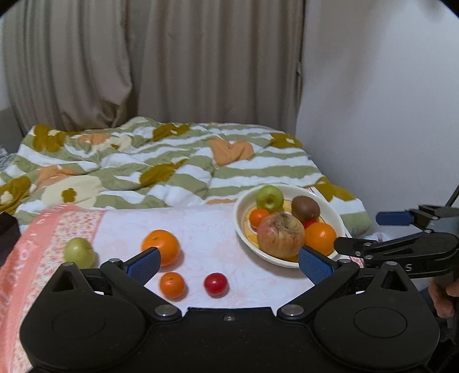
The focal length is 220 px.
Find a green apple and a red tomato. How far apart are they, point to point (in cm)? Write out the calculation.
Green apple: pixel (79, 252), depth ≈ 25.5 cm
Red tomato: pixel (215, 284), depth ≈ 26.4 cm
Offset in the image plane ≈ 20.7 cm
Depth offset = 26.4 - 25.5 = 0.9 cm
Distance = √(offset in the image plane² + depth offset²) = √(20.7² + 0.9²) = 20.7 cm
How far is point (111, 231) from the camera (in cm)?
34.4
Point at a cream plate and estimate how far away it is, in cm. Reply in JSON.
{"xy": [239, 211], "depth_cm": 37.1}
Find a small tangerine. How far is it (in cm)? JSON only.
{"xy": [172, 285], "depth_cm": 25.3}
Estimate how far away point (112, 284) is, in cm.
7.7
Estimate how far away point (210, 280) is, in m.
0.268
